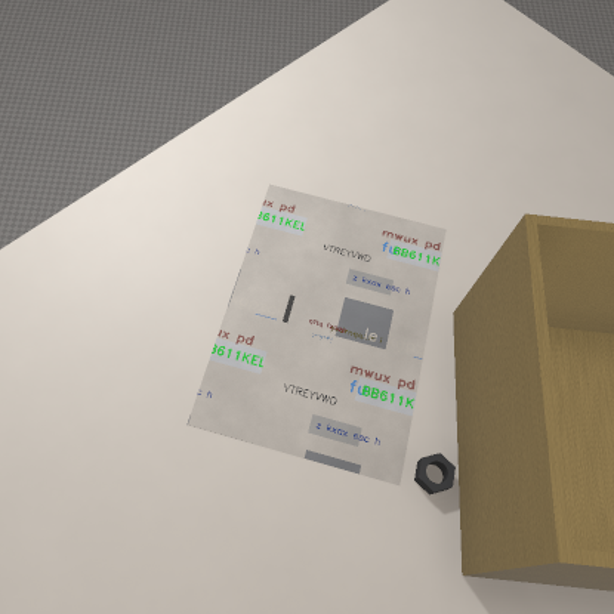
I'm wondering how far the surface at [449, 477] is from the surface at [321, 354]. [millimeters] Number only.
169
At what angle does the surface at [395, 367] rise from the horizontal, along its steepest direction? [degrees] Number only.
0
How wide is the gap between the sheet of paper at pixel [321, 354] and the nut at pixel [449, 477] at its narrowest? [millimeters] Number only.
12
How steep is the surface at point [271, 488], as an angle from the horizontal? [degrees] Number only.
0
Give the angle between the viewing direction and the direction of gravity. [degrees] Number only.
26
